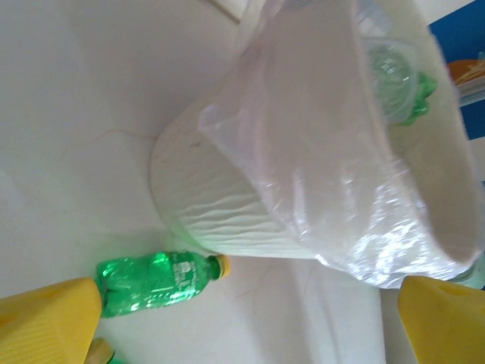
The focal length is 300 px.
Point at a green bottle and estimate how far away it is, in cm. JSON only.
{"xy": [159, 280], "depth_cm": 30.8}
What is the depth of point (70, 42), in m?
0.353
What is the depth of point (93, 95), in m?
0.359
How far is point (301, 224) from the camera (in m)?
0.206
